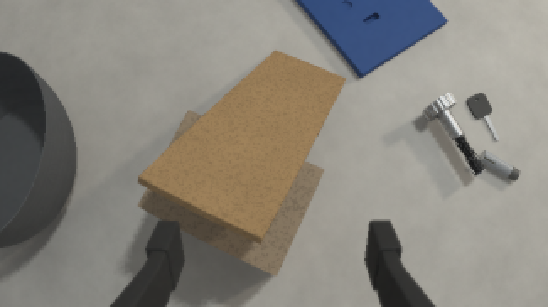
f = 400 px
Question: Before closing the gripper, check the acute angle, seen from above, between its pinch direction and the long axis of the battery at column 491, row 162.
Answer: 30 deg

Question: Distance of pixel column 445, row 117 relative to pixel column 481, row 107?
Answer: 2.6 inches

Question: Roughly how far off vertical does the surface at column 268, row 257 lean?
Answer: 90 deg

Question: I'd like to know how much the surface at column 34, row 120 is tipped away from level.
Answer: 0 deg

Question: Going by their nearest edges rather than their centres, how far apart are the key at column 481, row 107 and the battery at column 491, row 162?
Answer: 0.9 inches

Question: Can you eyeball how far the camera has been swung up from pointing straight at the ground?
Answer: 15 deg

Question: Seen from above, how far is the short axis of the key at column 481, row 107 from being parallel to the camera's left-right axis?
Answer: 17 deg

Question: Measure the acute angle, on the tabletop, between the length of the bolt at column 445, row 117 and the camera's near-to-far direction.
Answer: 23 deg

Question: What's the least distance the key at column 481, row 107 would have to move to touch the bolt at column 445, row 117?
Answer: 1.1 inches

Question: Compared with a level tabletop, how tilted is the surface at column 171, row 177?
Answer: 39 deg

